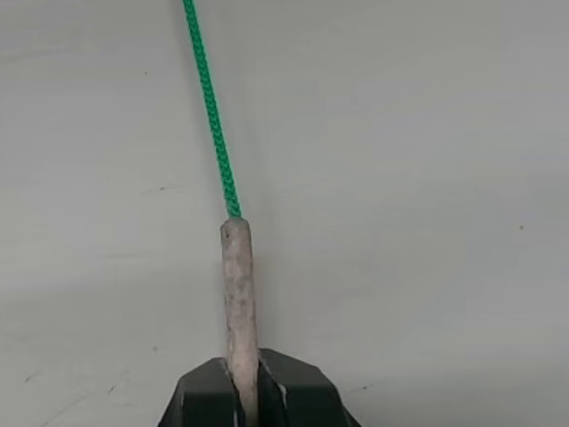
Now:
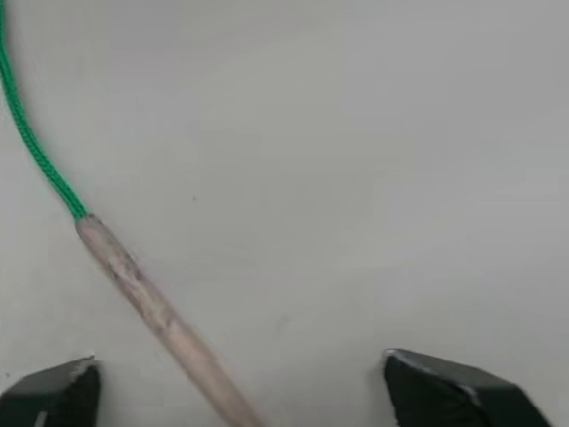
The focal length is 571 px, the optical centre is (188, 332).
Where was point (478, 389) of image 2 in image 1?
on the gripper
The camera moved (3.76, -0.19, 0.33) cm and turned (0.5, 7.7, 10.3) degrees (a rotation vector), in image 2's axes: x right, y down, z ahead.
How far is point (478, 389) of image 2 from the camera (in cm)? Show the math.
Same point in image 1: it moves with the camera, so can't triangulate
Estimated depth ≈ 7.5 cm
